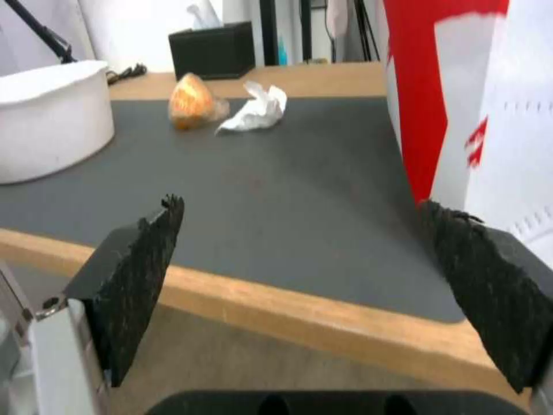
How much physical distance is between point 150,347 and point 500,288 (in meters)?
1.234

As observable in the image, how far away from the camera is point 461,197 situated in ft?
0.629

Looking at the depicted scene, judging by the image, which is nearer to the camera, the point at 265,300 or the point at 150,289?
the point at 150,289

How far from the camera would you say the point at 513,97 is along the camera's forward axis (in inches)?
6.41

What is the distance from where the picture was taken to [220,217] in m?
0.289

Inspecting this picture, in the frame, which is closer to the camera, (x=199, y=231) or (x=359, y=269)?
(x=359, y=269)

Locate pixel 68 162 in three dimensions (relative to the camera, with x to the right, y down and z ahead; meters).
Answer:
(-0.314, -0.052, 0.417)

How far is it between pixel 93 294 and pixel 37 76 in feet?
2.049

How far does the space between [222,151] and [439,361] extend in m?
0.322

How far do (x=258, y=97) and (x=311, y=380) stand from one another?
2.654ft

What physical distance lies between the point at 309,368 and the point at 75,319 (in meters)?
1.035

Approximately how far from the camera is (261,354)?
105.6 cm

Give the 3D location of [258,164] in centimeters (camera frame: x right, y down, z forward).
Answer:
(-2.3, -4.3, 36.1)

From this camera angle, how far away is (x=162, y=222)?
0.104 metres

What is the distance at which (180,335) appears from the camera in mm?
1138

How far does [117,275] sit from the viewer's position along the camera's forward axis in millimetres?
77

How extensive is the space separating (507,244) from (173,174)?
0.354m

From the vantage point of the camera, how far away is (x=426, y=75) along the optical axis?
0.642 feet

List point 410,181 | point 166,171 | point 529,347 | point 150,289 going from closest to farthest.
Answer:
point 529,347
point 150,289
point 410,181
point 166,171

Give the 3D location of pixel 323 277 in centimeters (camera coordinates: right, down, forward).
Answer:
(3.6, 4.0, 21.9)

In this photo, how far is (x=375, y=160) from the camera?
33.9 centimetres

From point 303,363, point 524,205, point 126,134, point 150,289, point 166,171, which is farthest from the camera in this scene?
point 303,363
